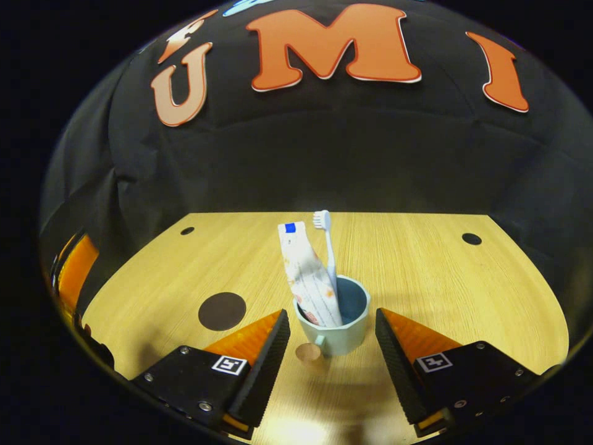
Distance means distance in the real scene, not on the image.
Calculate the distance from the spot at <281, 127> to the spot at <314, 210>. 268 millimeters
I'm trying to tell which is farther from the camera, the spot at <391, 364> or the spot at <239, 165>. The spot at <239, 165>
Compare the depth of the spot at <314, 210> and the spot at <368, 244>. Which is farther? The spot at <314, 210>
the spot at <329, 350> vs the spot at <274, 128>, which is further away The spot at <274, 128>
The spot at <281, 127> — depth? 405 millimeters
need distance the spot at <329, 350> to the spot at <368, 244> 269 millimeters
